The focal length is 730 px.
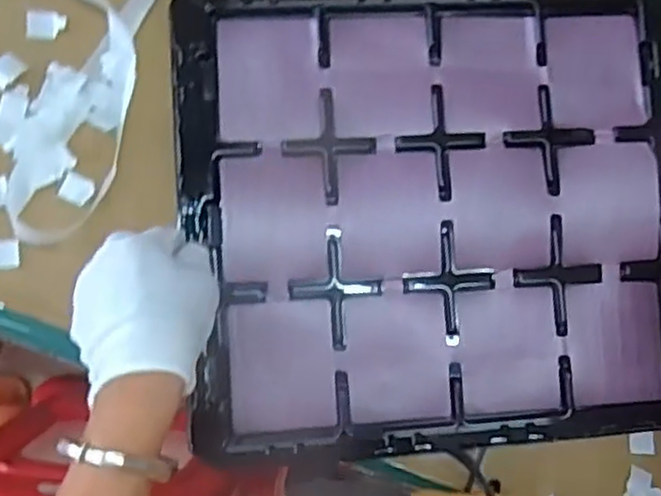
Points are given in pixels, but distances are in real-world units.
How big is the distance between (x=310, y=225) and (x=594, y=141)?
215mm

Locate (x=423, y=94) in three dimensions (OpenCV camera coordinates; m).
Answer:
(0.068, -0.111, 0.525)

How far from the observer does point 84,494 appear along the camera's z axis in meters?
0.365

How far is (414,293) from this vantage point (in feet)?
1.708

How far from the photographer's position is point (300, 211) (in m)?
0.521

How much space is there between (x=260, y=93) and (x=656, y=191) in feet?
0.965

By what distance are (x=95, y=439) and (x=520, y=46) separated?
38.2 cm

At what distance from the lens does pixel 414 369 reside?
51.6 cm

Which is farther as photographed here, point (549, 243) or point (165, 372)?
point (549, 243)

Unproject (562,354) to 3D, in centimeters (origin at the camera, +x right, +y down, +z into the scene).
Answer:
(17.0, 7.8, 51.7)

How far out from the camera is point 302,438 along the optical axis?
505mm

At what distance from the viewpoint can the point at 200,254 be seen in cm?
49.3

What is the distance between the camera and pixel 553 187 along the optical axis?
518 mm

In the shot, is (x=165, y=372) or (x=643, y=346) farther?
(x=643, y=346)

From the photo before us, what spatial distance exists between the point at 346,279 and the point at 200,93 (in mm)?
165

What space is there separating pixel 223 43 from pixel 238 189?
4.11 inches

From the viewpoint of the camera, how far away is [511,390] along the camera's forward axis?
51.3cm

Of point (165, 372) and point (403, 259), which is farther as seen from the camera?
point (403, 259)

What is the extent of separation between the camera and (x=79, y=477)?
0.371 m

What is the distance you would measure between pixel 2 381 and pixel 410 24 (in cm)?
105.4

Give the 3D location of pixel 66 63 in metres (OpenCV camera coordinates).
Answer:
(-0.181, -0.128, 0.533)
